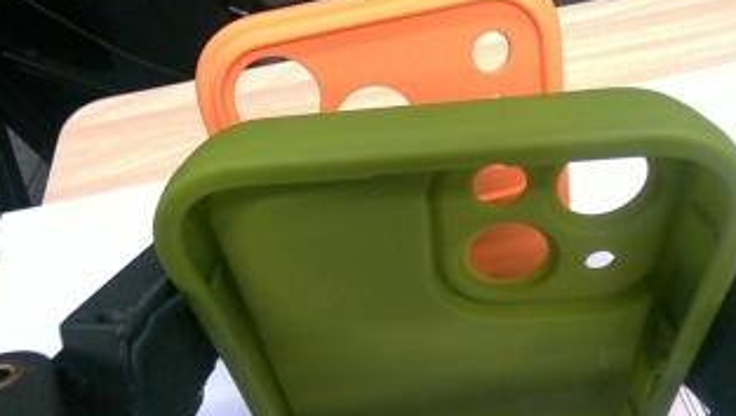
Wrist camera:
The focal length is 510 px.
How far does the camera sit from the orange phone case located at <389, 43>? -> roughly 10.1 centimetres
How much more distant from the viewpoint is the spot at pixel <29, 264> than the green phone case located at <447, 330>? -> roughly 16.8 centimetres
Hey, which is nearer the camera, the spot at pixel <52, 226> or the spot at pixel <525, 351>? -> the spot at pixel <525, 351>
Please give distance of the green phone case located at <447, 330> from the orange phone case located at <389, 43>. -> roughly 5.6 centimetres
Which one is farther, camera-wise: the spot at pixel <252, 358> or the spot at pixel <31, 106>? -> the spot at pixel <31, 106>
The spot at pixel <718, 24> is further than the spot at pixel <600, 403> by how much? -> roughly 20.9 centimetres
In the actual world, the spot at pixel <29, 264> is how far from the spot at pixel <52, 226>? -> roughly 2.1 centimetres
